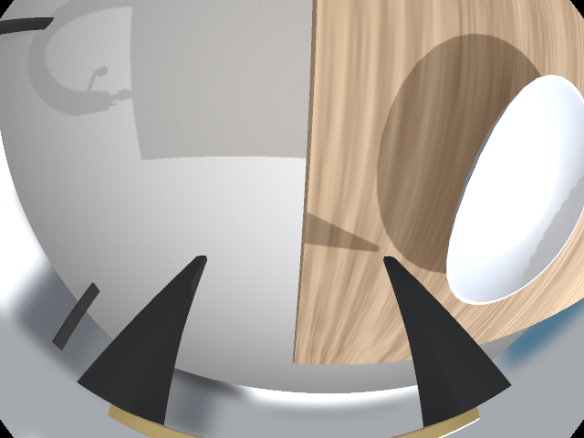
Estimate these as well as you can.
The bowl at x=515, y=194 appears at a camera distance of 0.094 m.
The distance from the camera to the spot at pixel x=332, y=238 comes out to 0.129 m.
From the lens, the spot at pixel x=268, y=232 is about 1.277 m away.
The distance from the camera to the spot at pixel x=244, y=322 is 1.873 m.
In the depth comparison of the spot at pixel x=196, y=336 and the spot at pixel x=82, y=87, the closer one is the spot at pixel x=82, y=87.
